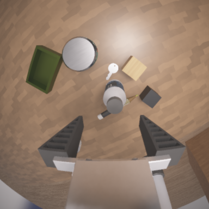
Determine the displacement, expressed in the gripper frame, that brings the fingertips to the key.
A) 0 cm right; 3 cm down; 18 cm forward
B) 0 cm right; 3 cm up; 18 cm forward

B)

Determine the left-right offset of the can at (79,54) from the fingertips.
A) 7 cm left
B) 7 cm right

A)

Say whether the block at (133,67) is left of the gripper.
A) No
B) Yes

A)

how far till the fingertips are even with the bottle
A) 8 cm
B) 4 cm

A)

Tell me how far the end effector's fingertips are from the tray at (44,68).
A) 27 cm
B) 18 cm

A)

